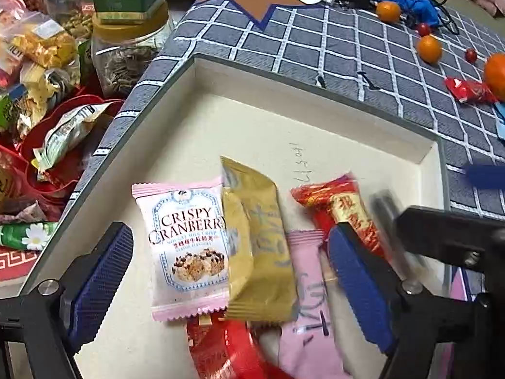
Q1. Which side is the pink-and-white snack packet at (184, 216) on compared to the shallow cream tray at (300, 133) in the image, right or left?
A1. left

Q2. Does the pink-and-white snack packet measure under 0.8 inches across? True or false?
A2. false

Q3. Taking the shallow cream tray at (300, 133) as the starting point, is the pink-and-white snack packet up or down in the frame?
A3. down

